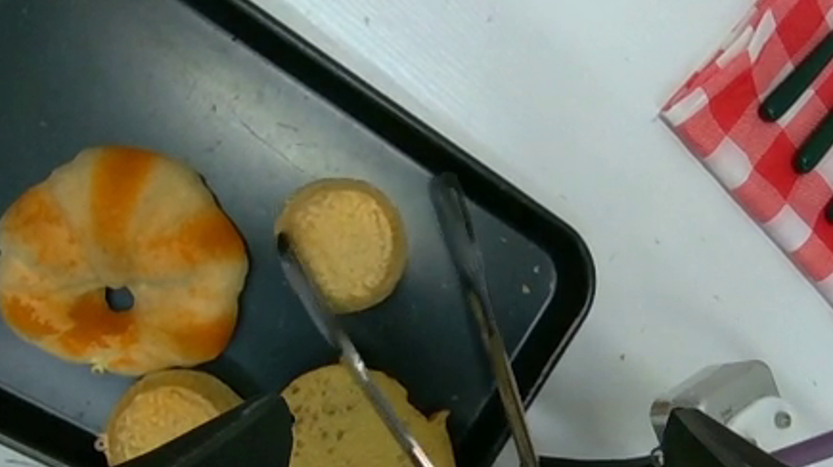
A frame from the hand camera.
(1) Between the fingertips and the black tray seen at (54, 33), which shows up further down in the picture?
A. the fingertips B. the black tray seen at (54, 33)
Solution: A.
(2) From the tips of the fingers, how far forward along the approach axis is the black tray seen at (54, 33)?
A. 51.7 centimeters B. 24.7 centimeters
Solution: B.
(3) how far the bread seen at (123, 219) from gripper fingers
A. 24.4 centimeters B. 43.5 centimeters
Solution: A.
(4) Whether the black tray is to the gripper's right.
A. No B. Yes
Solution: A.
